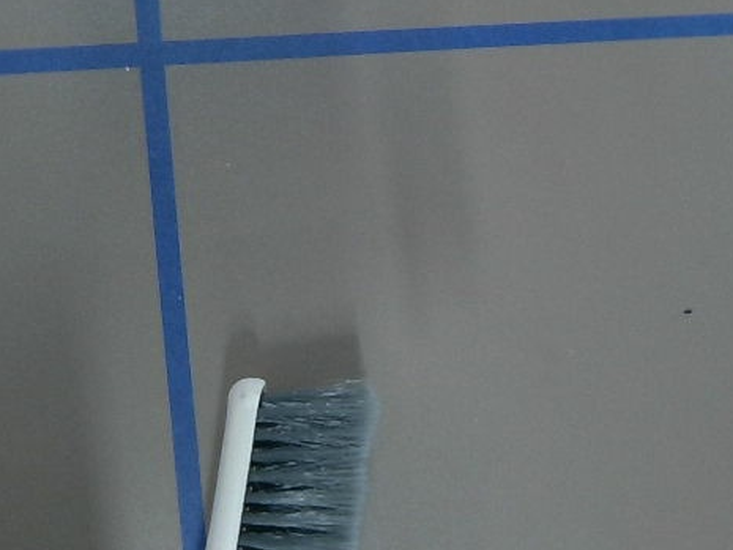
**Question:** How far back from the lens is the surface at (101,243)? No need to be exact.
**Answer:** It's roughly 12 inches from the lens.

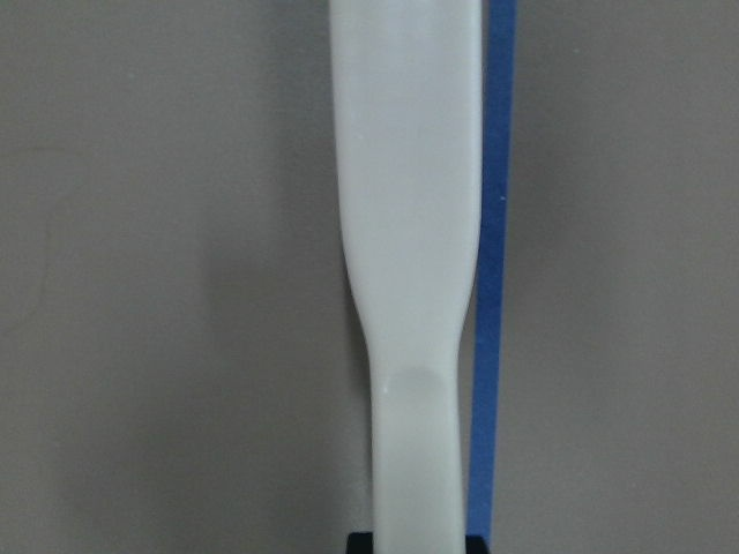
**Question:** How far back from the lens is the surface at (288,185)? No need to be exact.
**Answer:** It's roughly 8 inches from the lens.

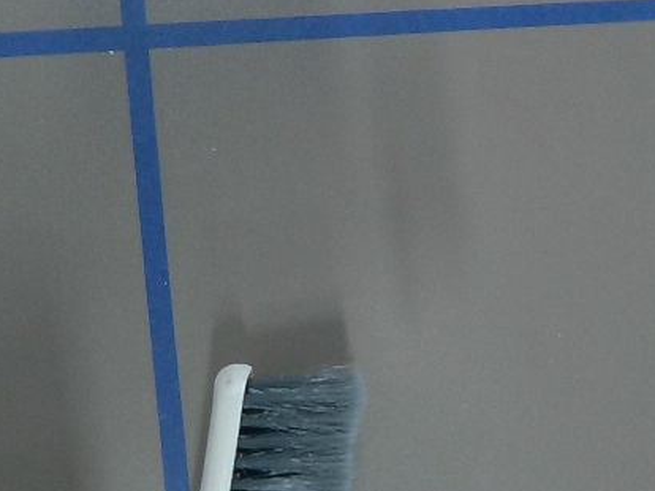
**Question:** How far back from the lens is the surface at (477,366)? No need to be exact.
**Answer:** It's roughly 13 inches from the lens.

